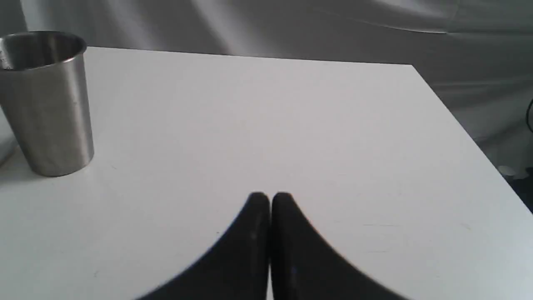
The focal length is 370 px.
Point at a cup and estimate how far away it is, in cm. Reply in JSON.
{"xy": [46, 101], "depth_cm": 31.2}
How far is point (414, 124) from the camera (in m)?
0.542
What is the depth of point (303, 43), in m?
0.832
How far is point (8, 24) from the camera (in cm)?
70.7
